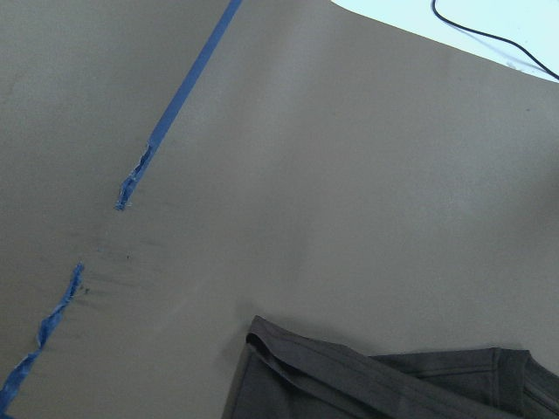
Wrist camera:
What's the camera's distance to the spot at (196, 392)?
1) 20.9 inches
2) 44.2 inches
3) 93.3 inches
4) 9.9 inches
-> 4)
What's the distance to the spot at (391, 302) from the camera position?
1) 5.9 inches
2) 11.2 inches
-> 2)
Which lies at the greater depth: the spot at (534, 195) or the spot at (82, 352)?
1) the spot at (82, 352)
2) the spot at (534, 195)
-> 2)
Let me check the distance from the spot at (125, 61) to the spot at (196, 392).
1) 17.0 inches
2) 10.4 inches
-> 2)
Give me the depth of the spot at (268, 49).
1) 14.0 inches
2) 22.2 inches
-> 1)
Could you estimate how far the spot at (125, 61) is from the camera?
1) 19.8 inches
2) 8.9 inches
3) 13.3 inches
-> 3)
